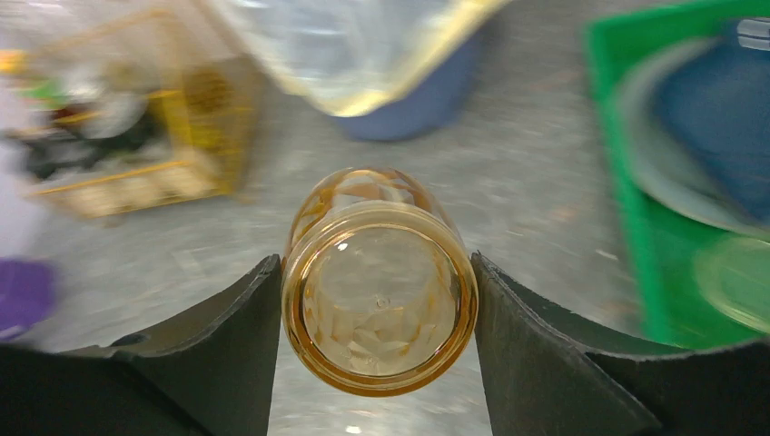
Query: The translucent amber cup is the destination. Which way should the green tray at (666, 236) be pushed: left or right?
1: left
2: right
Result: 1
Query: to bring the green tray at (666, 236) to the translucent amber cup, closer to camera or farther from camera?
1: farther
2: closer
Result: 2
Query: Robot gripper fingers open to 3.4 centimeters: is the translucent amber cup narrow enough to fit between them?
1: Yes
2: No
Result: 2
